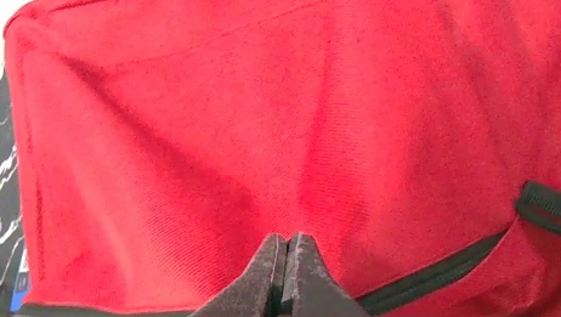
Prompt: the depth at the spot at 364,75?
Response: I'd say 20.9cm.

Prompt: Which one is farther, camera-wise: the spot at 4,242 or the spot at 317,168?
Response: The spot at 4,242, it's more distant.

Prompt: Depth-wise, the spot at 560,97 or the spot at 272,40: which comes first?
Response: The closer one is the spot at 560,97.

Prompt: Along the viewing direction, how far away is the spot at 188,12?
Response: Approximately 28.5cm.

